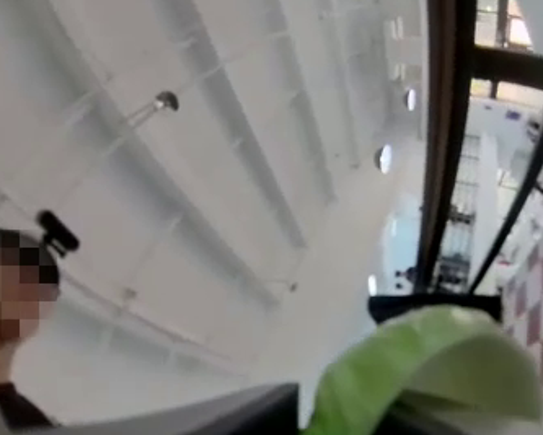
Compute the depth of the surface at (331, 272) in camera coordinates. 4.60 m
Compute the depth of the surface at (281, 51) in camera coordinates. 3.83 m
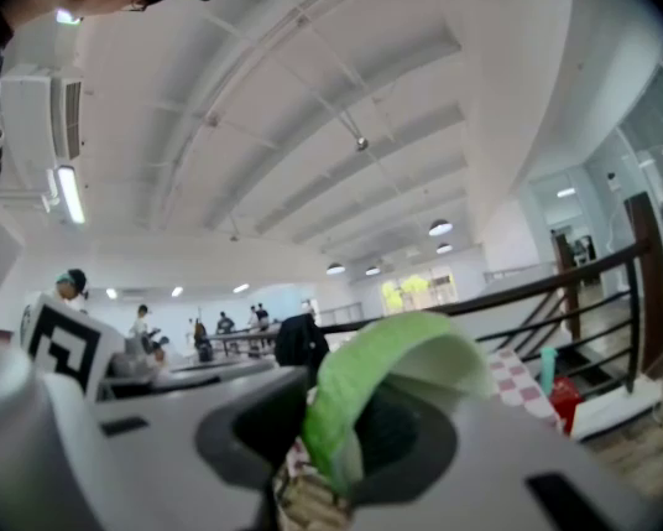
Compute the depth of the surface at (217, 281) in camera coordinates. 3.99 m
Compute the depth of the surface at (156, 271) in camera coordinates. 3.03 m
